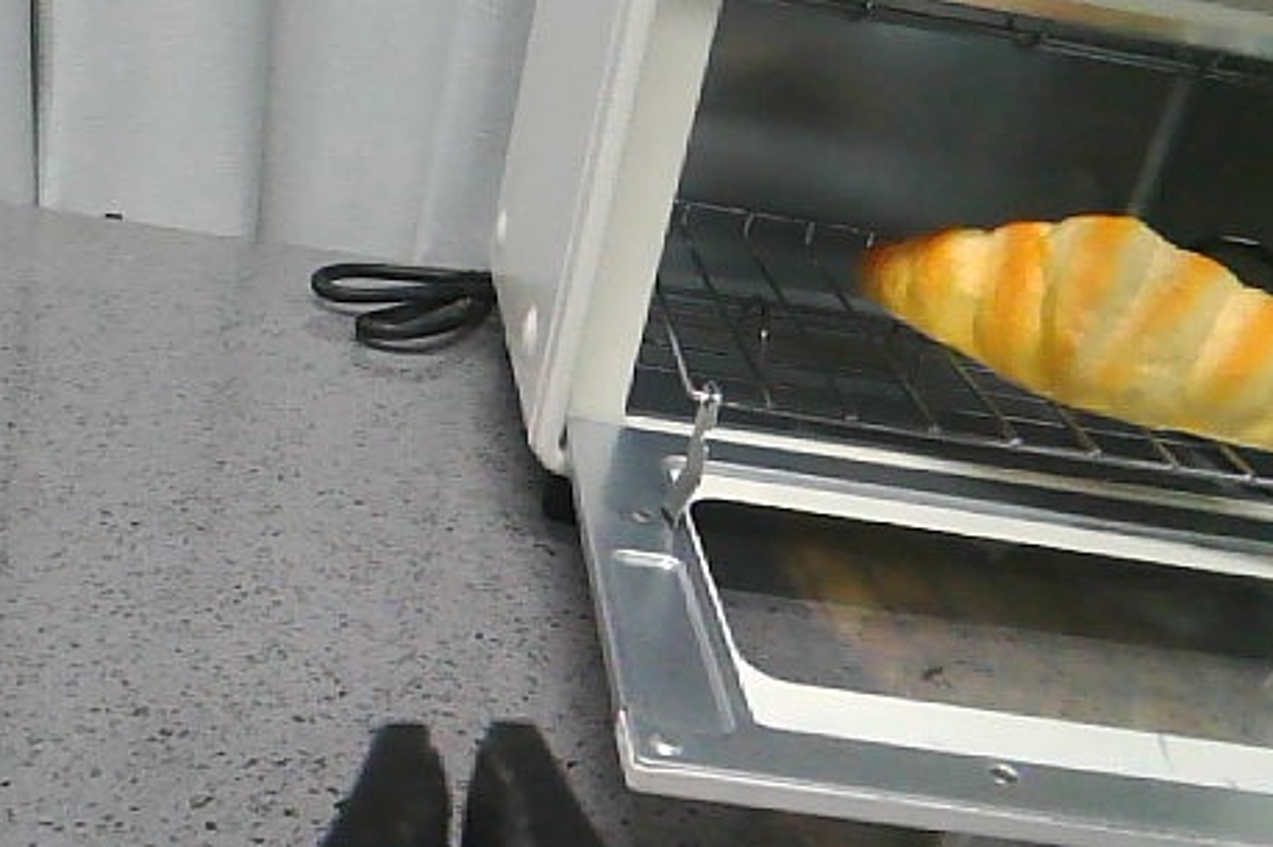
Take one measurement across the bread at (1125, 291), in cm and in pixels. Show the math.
Physical size ≈ 5.5 cm
Endpoints: (1092, 408), (1144, 226)
Apparent size = √((1144 − 1092)² + (408 − 226)²) = 189 px
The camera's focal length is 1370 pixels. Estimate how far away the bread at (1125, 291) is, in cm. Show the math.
Depth = focal length × physical size ÷ apparent size = 1370 × 5.5 ÷ 189 = 39.9 cm
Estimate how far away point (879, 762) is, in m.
0.291
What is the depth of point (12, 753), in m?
0.302
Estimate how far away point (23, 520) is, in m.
0.393
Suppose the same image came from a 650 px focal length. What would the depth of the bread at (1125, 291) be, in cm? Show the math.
Depth = focal length × physical size ÷ apparent size = 650 × 5.5 ÷ 189 = 18.9 cm
